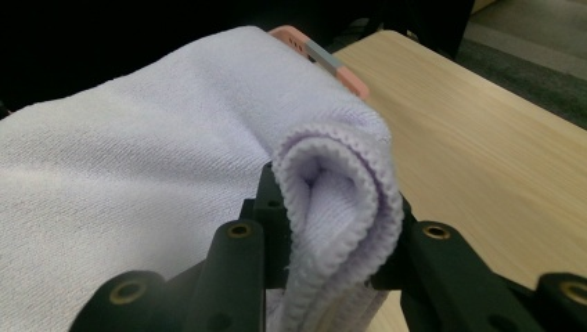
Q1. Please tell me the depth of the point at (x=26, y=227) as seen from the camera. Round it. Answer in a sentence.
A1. From the lens, the point at (x=26, y=227) is about 12 centimeters away.

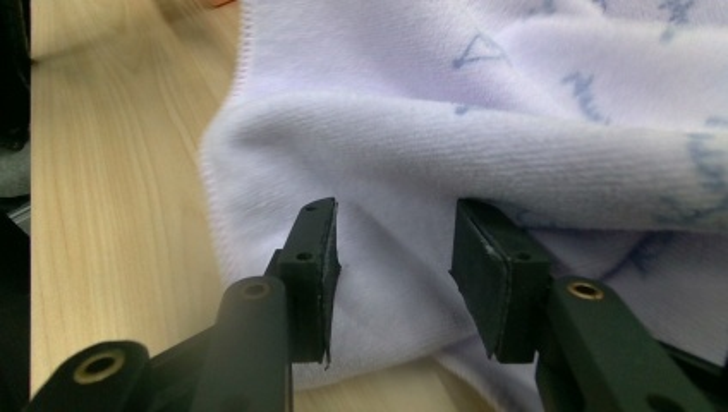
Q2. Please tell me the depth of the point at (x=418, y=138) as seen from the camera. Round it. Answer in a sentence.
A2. From the lens, the point at (x=418, y=138) is about 9 centimeters away.

